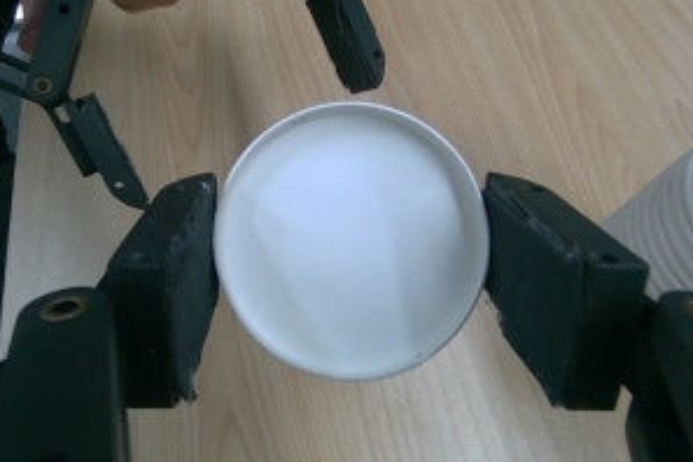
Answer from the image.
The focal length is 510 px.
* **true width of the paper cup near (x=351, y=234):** 48 millimetres
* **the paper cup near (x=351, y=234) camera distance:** 90 millimetres
